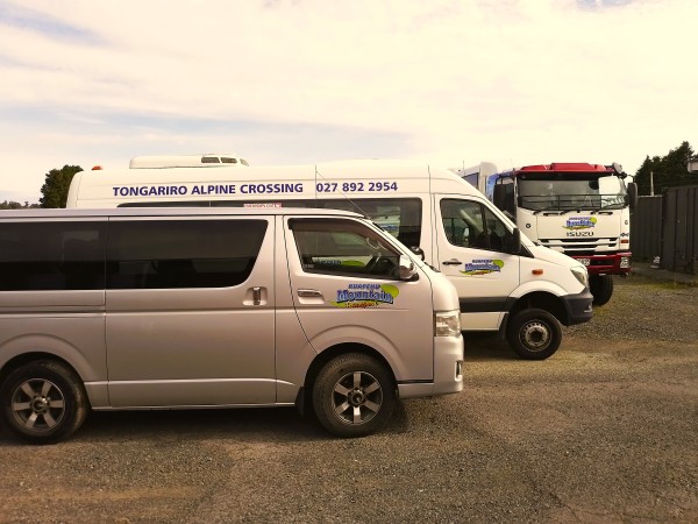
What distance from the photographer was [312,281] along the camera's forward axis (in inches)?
198

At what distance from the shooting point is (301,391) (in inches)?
199

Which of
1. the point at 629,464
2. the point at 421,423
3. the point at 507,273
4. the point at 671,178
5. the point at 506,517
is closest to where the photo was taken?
the point at 506,517

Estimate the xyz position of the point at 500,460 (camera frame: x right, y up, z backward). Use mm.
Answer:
(1135, -1483, -4605)

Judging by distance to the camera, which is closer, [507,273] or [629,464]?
[629,464]

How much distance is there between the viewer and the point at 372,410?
5102 mm

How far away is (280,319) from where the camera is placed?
497 cm

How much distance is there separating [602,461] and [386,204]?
441cm

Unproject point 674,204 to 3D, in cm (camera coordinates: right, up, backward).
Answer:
(990, 175, -1877)

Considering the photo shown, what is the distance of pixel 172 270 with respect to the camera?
4992 mm

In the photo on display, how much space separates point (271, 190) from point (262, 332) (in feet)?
11.6

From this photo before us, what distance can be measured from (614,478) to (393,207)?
15.0 feet

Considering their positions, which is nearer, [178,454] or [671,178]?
[178,454]

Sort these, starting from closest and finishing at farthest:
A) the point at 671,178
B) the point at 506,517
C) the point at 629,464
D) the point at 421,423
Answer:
the point at 506,517
the point at 629,464
the point at 421,423
the point at 671,178

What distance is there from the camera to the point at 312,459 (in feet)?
15.4

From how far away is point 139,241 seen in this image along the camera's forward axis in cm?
505

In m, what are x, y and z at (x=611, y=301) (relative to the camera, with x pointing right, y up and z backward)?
(5.61, -0.83, -13.19)

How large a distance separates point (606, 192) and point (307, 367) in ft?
27.7

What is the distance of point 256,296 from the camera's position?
16.3ft

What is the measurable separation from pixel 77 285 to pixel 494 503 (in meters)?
3.56

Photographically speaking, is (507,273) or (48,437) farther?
(507,273)

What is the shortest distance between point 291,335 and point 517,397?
105 inches

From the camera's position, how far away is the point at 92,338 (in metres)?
4.94
